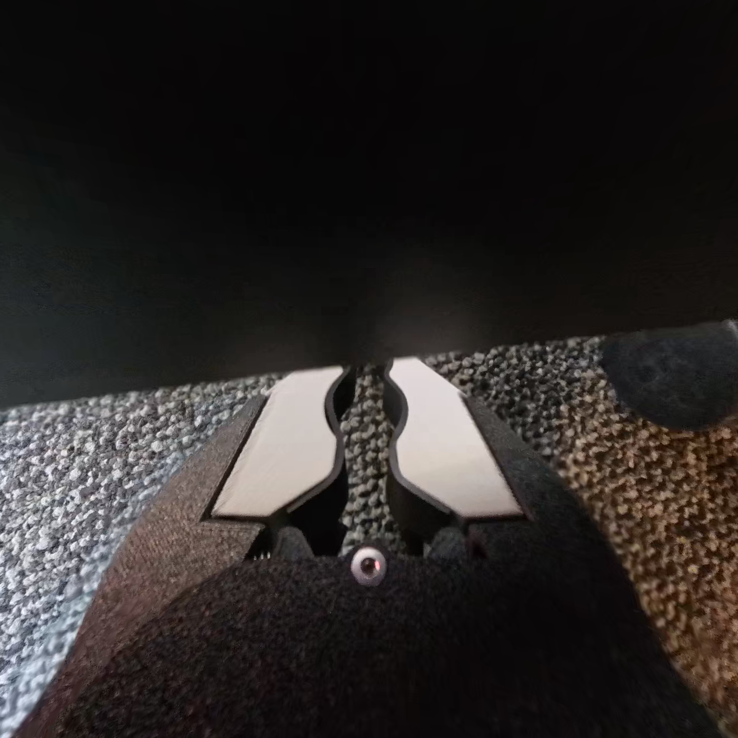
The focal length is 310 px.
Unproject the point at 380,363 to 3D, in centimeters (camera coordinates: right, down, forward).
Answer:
(0.2, -0.1, 6.4)

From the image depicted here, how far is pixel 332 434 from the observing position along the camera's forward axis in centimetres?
8.3

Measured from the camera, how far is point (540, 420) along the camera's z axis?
0.15 metres

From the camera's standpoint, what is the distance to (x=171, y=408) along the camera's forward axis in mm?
147

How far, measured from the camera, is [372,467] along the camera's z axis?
0.15m

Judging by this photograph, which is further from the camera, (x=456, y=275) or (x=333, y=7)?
(x=456, y=275)

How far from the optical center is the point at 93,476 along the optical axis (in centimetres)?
14.4

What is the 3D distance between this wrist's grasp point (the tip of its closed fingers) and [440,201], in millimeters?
113

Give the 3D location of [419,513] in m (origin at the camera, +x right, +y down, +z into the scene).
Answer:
(0.011, 0.032, 0.069)

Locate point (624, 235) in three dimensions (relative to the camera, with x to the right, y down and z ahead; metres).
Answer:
(0.039, -0.020, 0.047)

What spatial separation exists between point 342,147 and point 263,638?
0.06 metres

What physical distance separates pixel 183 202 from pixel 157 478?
15.0 cm

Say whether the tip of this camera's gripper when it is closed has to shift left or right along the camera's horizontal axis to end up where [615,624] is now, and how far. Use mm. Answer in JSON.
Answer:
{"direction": "right", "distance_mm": 39}

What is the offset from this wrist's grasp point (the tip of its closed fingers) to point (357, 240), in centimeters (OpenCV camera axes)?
(-0.2, -0.3, -11.0)

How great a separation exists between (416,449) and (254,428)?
1.73 inches

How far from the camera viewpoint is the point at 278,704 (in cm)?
3.9

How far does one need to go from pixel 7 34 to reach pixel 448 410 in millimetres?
93

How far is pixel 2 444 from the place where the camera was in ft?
0.47

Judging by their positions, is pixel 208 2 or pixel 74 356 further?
pixel 74 356

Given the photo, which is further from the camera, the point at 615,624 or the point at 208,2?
the point at 615,624

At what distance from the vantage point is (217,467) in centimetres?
7.3

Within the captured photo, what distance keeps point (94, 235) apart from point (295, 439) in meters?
0.06

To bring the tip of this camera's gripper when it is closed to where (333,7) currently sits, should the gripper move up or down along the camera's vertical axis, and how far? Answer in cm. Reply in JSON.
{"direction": "up", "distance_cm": 1.6}

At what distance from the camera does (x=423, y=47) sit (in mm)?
28

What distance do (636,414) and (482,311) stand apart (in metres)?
0.15
